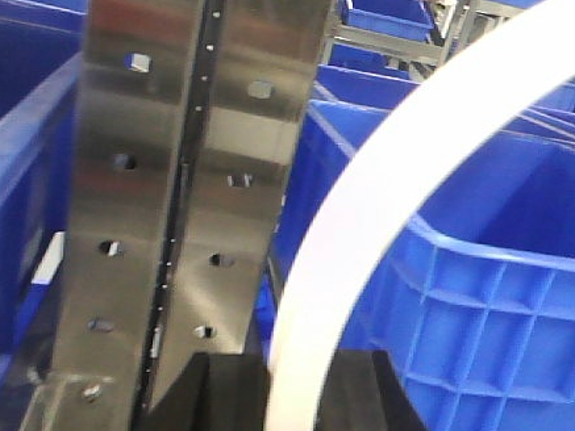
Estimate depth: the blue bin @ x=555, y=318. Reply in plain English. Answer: Depth: 33.6 cm.
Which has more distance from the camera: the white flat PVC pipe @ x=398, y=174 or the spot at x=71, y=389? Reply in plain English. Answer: Farther: the spot at x=71, y=389
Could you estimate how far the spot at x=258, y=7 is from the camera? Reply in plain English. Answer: Approximately 29.4 cm.
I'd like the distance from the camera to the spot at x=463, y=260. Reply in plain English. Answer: Roughly 32.0 cm from the viewpoint.
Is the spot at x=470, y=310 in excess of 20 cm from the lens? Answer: Yep
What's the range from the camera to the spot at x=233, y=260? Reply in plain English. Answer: That's 35.4 cm.
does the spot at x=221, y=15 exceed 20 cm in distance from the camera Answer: Yep
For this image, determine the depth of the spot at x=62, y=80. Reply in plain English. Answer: Maybe 38.9 cm.
